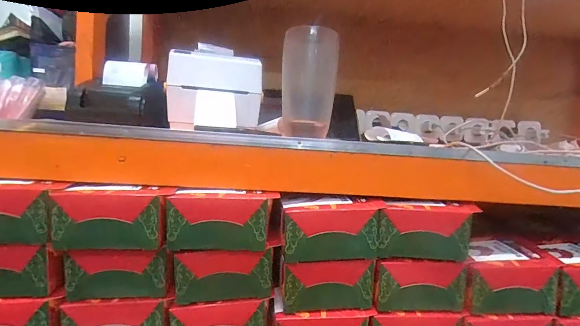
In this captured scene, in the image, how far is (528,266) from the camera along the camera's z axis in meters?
0.411

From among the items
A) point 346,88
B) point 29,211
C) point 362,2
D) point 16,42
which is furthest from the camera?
point 346,88

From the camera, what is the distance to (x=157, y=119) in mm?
598

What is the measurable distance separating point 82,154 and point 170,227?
13.2 cm

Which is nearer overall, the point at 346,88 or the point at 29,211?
the point at 29,211

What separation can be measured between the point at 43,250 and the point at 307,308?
11.91 inches

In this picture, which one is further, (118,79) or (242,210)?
(118,79)

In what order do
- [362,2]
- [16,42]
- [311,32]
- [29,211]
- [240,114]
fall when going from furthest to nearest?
[362,2] > [16,42] > [240,114] > [311,32] > [29,211]

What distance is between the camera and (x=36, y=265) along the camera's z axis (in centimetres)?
37.0

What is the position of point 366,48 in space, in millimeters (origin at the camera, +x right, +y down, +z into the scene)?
(253, -377, 1111)

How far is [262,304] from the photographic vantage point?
398mm

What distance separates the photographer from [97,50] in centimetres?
67.7

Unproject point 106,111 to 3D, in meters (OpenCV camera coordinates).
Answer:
(-0.315, -0.089, 0.578)

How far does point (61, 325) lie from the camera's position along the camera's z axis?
377 mm

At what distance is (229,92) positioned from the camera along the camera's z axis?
0.605m

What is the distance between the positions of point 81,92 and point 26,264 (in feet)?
1.048

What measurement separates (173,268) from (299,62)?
0.334 m

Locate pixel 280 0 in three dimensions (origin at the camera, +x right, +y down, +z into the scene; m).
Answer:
(-0.031, -0.522, 1.082)

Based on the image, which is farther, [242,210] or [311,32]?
[311,32]

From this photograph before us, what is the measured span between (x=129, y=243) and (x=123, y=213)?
3.4 cm

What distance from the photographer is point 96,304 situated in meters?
0.379

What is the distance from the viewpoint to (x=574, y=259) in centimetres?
44.8

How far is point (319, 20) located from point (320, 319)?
96.7 cm
